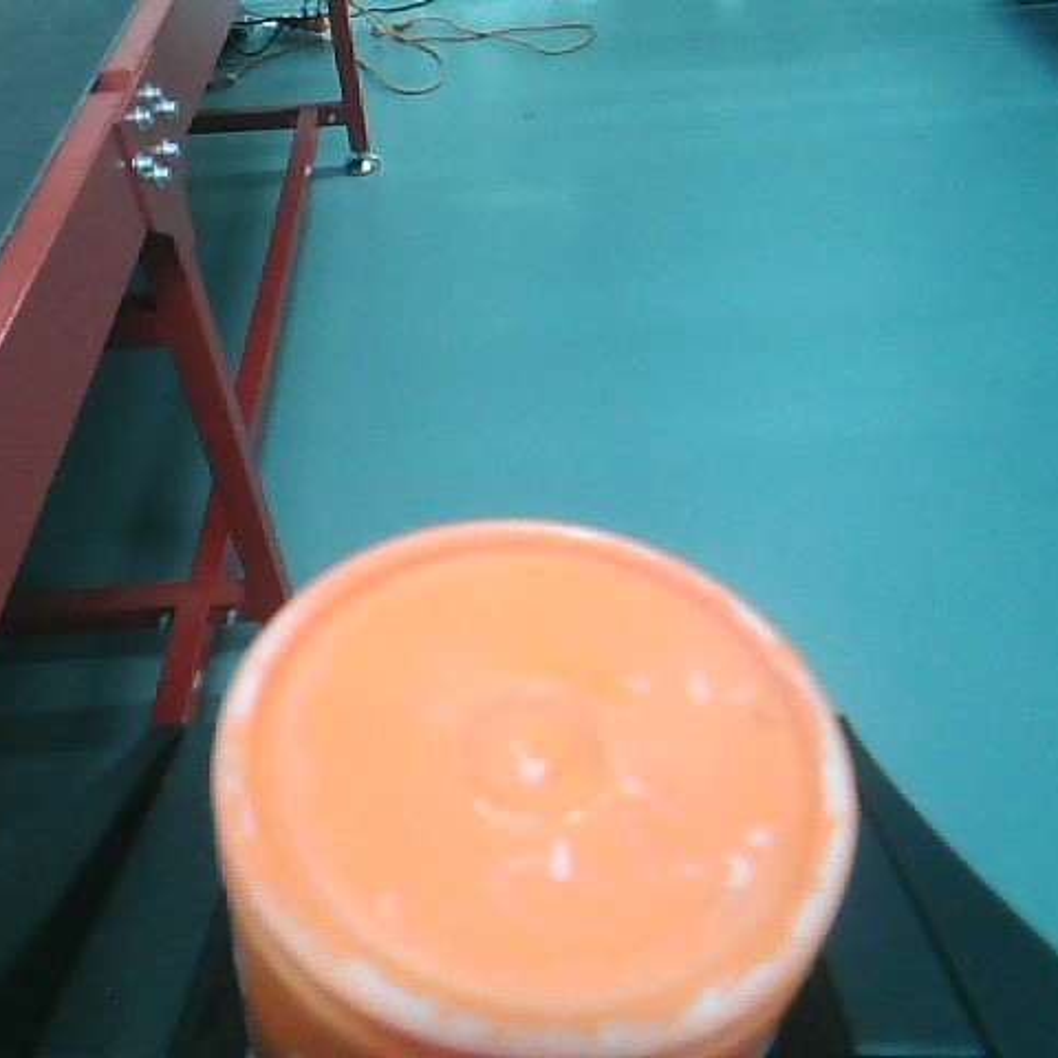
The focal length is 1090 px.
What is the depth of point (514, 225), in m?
2.185
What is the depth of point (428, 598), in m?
0.100
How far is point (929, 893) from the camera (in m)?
0.092
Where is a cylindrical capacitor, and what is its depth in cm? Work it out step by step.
Location: (532, 761)
Edge pixels: (212, 789), (854, 789)
Apparent size = 854 - 212 = 642 px
True size ≈ 5.1 cm
Depth = focal length × true size / apparent size = 1090 × 5.1 / 642 = 8.7 cm
